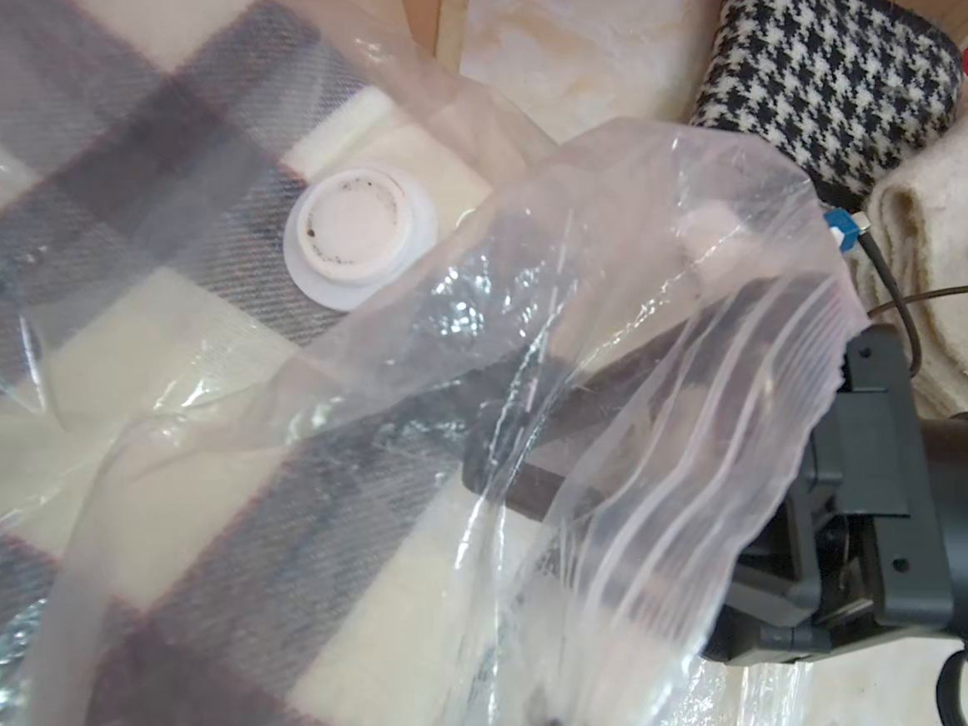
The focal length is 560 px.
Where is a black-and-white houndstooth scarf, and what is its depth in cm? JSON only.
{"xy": [836, 73], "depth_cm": 34.8}
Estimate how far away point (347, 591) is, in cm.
16.6
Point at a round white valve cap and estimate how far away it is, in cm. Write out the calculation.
Location: (364, 226)
Opposite edges: (298, 285), (413, 177)
Span in pixels = sqrt((413 - 298)**2 + (285 - 177)**2) = 158 px
Physical span ~ 5.4 cm
Depth = focal length * physical span / span in pixels = 560 * 5.4 / 158 = 19.1 cm
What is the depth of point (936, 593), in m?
0.118
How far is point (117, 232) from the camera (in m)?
0.172
